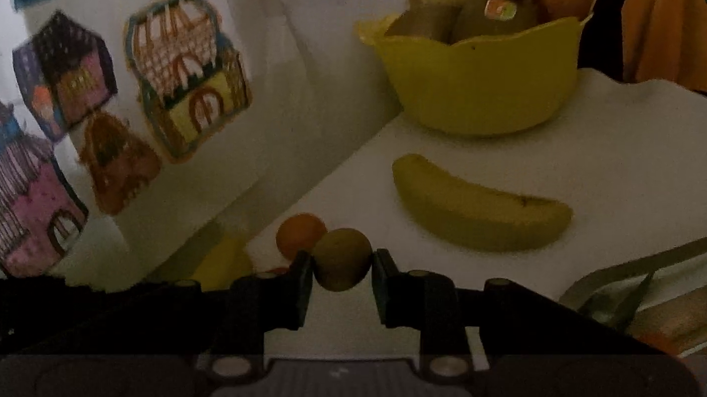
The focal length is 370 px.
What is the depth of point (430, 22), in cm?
25.3
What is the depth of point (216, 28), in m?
0.231
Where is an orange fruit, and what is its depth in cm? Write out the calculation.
Location: (299, 232)
Opposite edges: (281, 255), (315, 215)
Apparent size = √((315 − 281)² + (255 − 215)²) = 52 px
True size ≈ 3.3 cm
Distance = focal length × true size / apparent size = 370 × 3.3 / 52 = 23.5 cm
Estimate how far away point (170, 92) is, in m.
0.213
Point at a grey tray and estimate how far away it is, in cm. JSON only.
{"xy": [636, 273], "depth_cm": 12.9}
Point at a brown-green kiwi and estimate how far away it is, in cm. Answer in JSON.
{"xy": [342, 255], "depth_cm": 13.8}
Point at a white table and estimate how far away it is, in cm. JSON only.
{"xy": [625, 153], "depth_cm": 21.5}
